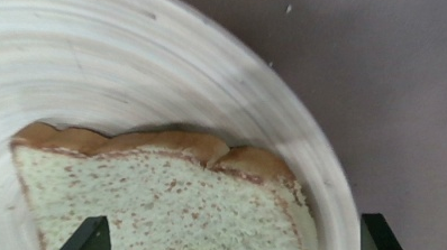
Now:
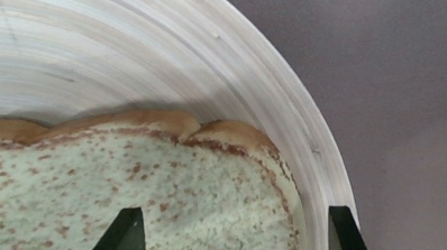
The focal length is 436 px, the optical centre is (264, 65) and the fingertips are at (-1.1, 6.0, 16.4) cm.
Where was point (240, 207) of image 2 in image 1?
[256, 225]
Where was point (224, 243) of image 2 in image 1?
out of view
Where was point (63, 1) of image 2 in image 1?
[116, 42]
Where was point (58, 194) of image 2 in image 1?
[113, 195]
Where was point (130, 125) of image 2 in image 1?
[168, 148]
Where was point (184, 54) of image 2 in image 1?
[215, 90]
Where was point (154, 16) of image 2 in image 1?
[188, 59]
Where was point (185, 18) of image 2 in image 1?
[214, 64]
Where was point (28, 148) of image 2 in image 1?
[90, 158]
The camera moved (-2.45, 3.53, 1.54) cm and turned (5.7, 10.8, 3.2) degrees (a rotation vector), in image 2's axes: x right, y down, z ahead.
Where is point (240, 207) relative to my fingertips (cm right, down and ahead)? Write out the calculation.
Match in image 1: (256, 225)
Lens distortion: small
With the camera's turn undone = (256, 225) rotated by (-5.7, -10.8, -3.2) degrees = (181, 283)
Disparity in y = 283 - 207 = 76 px
Pixels from centre = 283 - 65 = 218 px
Depth = (focal length * move down - pixels from centre * move ahead) / disparity = (436 * 3.53 - 218 * 1.54) / 76 = (1539.08 - 335.72) / 76 = 1203.36 / 76 = 15.8 cm
Right of the camera = (x - centre x) * depth / focal length = (240 - 264) * 15.8 / 436 = -0.9 cm
Down from the camera = (y - centre y) * depth / focal length = (207 - 65) * 15.8 / 436 = 5.1 cm
Offset = (right, down, depth) - fingertips = (-0.9, 5.1, 15.8) - (-1.1, 6.0, 16.4) = (0.2, -0.9, -0.6) cm
Between the fingers? yes
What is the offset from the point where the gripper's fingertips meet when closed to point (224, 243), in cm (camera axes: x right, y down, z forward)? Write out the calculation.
Match in image 1: out of view, so can't triangulate
Depth by eye ≈ 16.8 cm
Right of the camera = (x - centre x) * depth / focal length = (224 - 264) * 16.8 / 436 = -1.5 cm
Down from the camera = (y - centre y) * depth / focal length = (243 - 65) * 16.8 / 436 = 6.9 cm
Offset = (right, down, depth) - fingertips = (-1.5, 6.9, 16.8) - (-1.1, 6.0, 16.4) = (-0.4, 0.9, 0.4) cm
Between the fingers? yes
